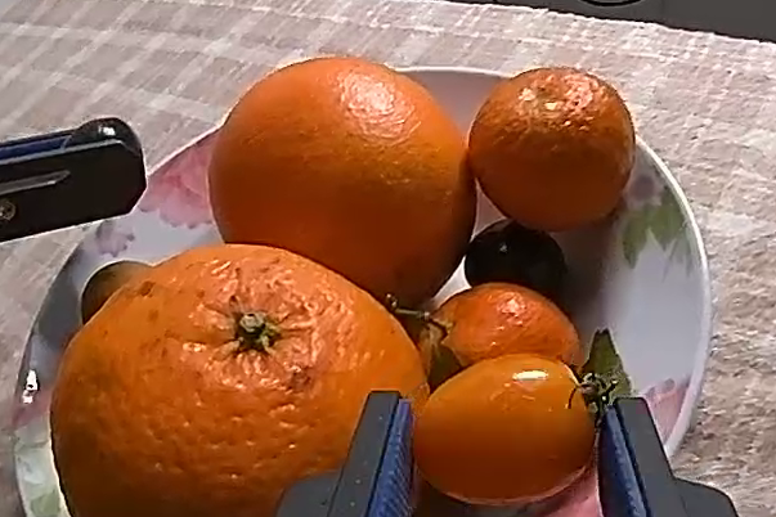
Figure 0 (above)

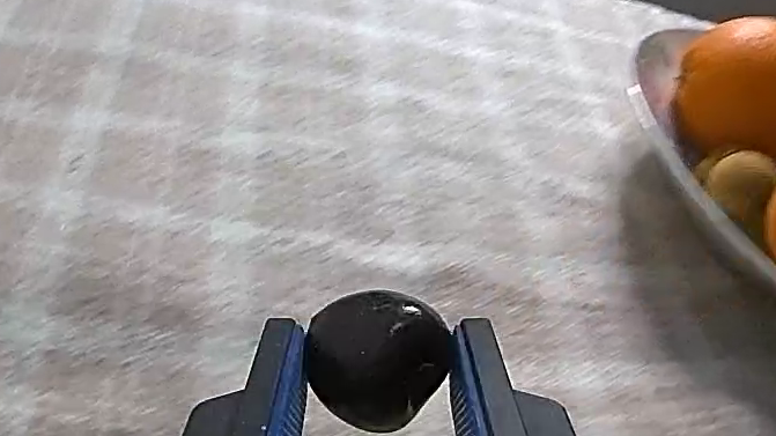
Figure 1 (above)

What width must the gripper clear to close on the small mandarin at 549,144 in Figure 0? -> 0.038 m
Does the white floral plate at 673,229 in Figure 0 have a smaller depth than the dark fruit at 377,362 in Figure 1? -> nope
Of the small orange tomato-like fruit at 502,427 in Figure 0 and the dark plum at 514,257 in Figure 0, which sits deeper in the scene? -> the dark plum
